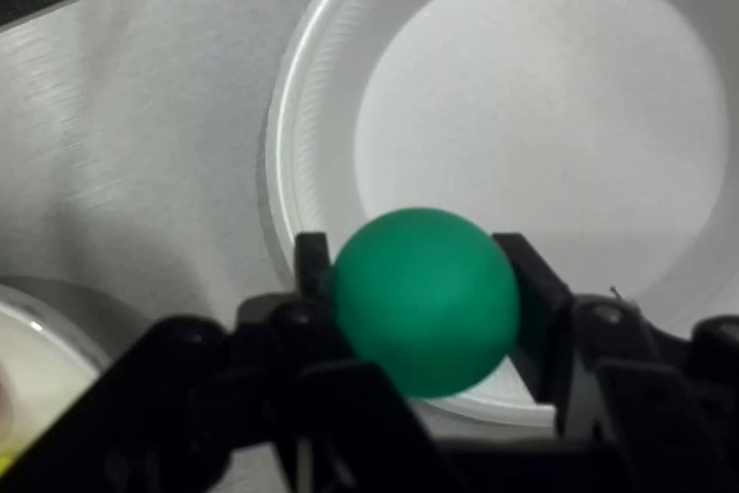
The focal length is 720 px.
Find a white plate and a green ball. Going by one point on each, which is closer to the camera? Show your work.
White plate: pixel (569, 74), depth: about 29.9 cm
Green ball: pixel (424, 274), depth: about 14.4 cm
Depths: 14.4 < 29.9
Closer: green ball
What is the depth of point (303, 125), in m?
0.294
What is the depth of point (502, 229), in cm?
31.1
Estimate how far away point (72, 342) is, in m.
0.257
